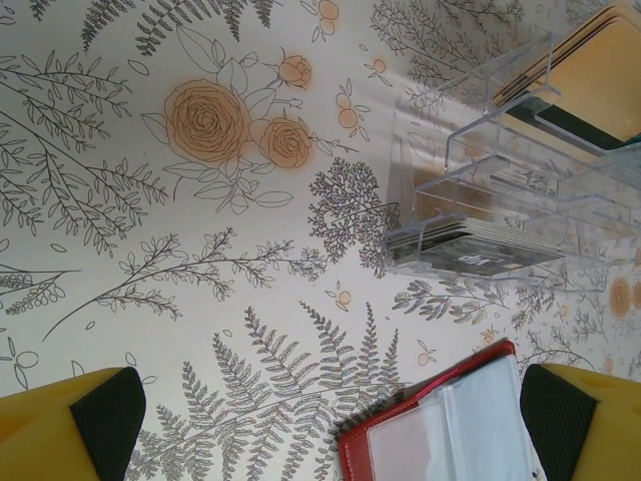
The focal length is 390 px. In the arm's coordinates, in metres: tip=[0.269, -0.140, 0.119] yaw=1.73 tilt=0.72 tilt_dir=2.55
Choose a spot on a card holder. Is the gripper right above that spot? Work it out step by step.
Card holder: at (441, 436)
Where the gripper would land: (215, 324)
Gap right in the picture ≈ 0.139 m
Gap up in the picture ≈ -0.082 m
Picture right, in the arm's axes = (cos(yaw), sin(yaw)) = (cos(1.73), sin(1.73)) = (-0.159, 0.987)
Picture up, in the arm's axes = (-sin(yaw), cos(yaw)) = (-0.987, -0.159)
Move = gap right × picture right + gap up × picture up = 0.139 × (-0.159, 0.987) + (-0.082) × (-0.987, -0.159) = (0.059, 0.150) m
New position = tip + move = (0.269, -0.140) + (0.059, 0.150) = (0.328, 0.010) m
Distance to move = √(0.059² + 0.150²) = 0.161 m
Lined up (within 0.02 m)? 0.161 ≥ 0.02, so no
